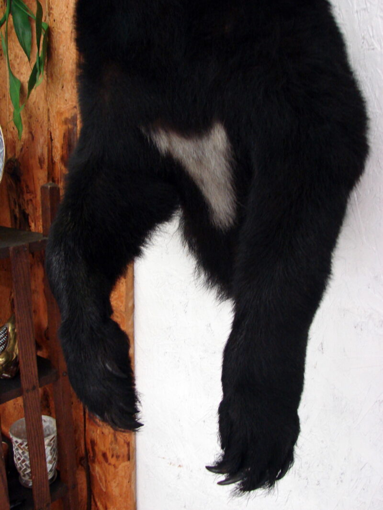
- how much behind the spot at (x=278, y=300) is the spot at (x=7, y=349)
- In this image, the spot at (x=7, y=349) is behind the spot at (x=278, y=300) by roughly 0.56 metres.
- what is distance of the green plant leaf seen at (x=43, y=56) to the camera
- The green plant leaf seen at (x=43, y=56) is at a depth of 1.36 metres.
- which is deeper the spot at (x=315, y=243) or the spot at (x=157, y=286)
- Comparing the spot at (x=315, y=243) with the spot at (x=157, y=286), the object at greater depth is the spot at (x=157, y=286).
